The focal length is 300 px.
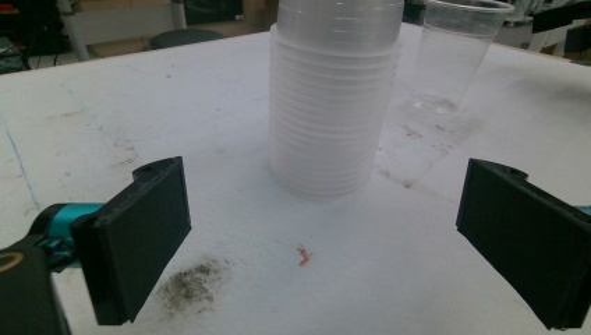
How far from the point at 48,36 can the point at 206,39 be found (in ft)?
3.687

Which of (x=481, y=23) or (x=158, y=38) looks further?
(x=158, y=38)

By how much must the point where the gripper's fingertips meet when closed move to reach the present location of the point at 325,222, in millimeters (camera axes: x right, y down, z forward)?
(7, 24, 58)

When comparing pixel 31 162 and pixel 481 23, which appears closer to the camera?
pixel 31 162

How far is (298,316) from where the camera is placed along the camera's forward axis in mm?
128

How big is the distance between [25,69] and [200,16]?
4.710ft

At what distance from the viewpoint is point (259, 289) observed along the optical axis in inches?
5.37

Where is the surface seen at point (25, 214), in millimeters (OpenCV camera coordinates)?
(-148, 26, 164)

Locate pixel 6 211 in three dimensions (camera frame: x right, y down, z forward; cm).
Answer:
(-15.9, 2.4, 16.5)

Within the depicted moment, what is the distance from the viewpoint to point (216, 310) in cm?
12.8

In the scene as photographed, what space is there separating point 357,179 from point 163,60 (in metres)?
0.303

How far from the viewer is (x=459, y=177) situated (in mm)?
213

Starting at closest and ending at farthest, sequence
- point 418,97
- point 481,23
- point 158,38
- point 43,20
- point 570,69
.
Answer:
point 481,23, point 418,97, point 570,69, point 158,38, point 43,20

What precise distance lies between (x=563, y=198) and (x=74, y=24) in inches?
72.23

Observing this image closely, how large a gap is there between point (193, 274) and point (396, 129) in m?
0.202

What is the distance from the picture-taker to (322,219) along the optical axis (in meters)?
0.173

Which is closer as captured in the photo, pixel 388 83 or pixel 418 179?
pixel 388 83

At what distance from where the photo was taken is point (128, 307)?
0.213ft

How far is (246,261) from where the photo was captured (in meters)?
0.148

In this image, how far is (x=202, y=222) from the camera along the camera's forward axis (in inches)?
6.58

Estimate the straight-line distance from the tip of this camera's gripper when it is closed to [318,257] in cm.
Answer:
5.4

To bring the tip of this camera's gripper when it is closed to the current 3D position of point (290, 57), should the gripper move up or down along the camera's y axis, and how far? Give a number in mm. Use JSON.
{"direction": "up", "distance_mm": 61}

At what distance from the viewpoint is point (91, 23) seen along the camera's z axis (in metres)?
1.486

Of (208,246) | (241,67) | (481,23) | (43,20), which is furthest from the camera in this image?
(43,20)

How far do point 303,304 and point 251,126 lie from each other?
0.159m

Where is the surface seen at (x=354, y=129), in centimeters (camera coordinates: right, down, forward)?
(3.1, -2.0, 16.1)

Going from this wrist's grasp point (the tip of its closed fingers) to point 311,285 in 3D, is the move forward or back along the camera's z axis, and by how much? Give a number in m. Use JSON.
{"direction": "forward", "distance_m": 0.026}
